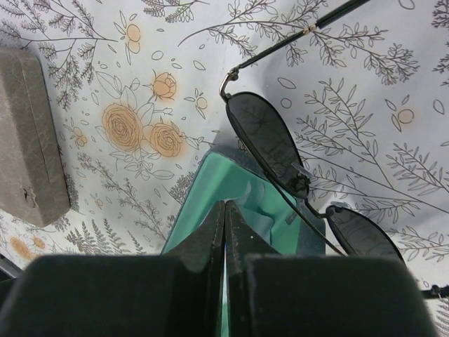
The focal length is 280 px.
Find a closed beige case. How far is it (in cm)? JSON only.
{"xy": [28, 140], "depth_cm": 22.7}
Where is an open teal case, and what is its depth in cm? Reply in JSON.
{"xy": [210, 189], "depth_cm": 19.1}
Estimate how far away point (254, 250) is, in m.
0.08
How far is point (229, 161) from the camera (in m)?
0.18
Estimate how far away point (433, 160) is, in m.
0.14
